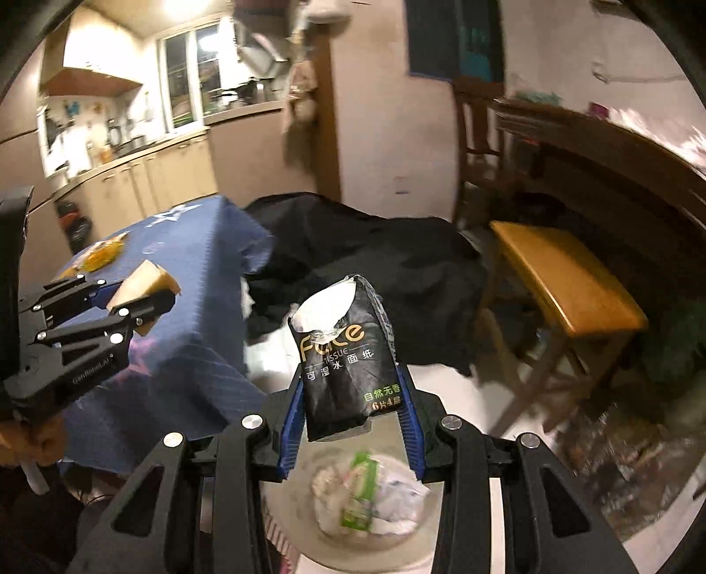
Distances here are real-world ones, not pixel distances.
Now find how far the point at (519,271) is from the point at (306,117). 1.003 m
Please give distance of the point at (185,119) from the point at (213,145). 2.117 m
How much further from the camera does the point at (185,119) appear to be than the point at (479,448)? 2.079 m
